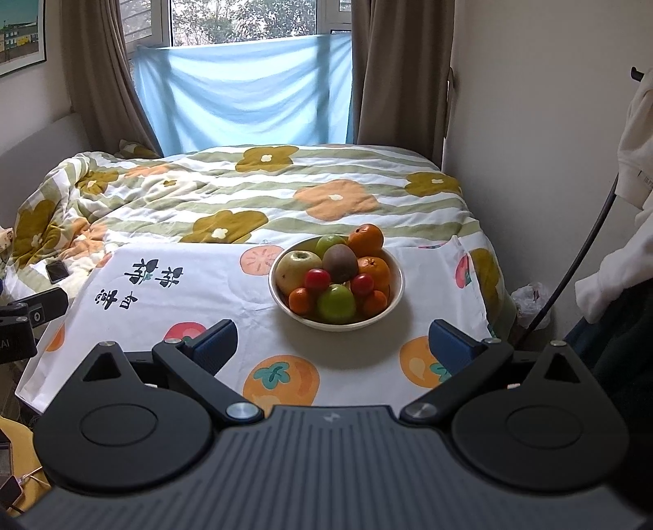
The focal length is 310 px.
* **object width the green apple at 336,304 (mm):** 50
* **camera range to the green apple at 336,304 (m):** 0.384
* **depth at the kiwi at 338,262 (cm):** 41.9
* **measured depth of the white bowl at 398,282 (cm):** 44.6
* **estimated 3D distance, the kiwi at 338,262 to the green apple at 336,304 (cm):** 6.4
